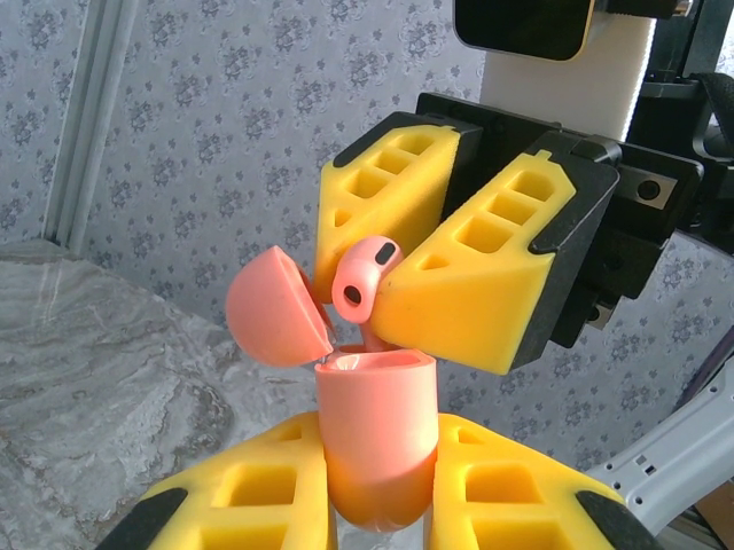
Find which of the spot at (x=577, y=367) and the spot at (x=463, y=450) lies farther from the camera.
spot at (x=577, y=367)

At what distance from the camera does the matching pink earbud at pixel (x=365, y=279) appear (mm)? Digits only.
94

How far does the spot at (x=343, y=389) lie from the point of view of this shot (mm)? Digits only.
71

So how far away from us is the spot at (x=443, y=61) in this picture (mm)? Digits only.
605

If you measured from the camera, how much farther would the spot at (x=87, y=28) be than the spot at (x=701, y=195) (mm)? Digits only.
424

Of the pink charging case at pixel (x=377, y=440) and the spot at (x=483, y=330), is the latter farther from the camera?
yes

